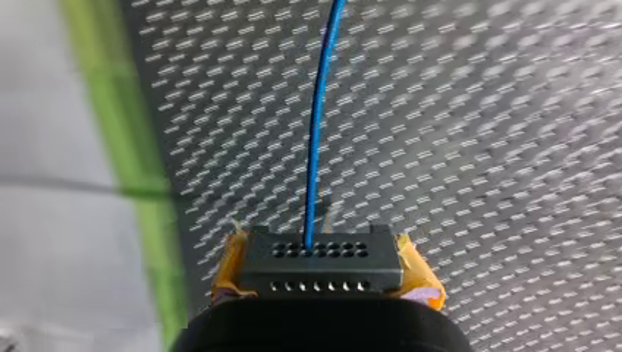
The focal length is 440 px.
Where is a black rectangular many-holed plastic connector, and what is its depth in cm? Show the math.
Position in the image: (348, 267)
Endpoints: (244, 261), (399, 261)
Size in the image = 399 - 244 = 155 px
Physical size ≈ 4.0 cm
Distance from the camera = focal length × physical size / size in the image = 440 × 4.0 / 155 = 11.4 cm
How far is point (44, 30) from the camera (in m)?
0.356
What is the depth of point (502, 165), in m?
0.329
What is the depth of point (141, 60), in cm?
34.9
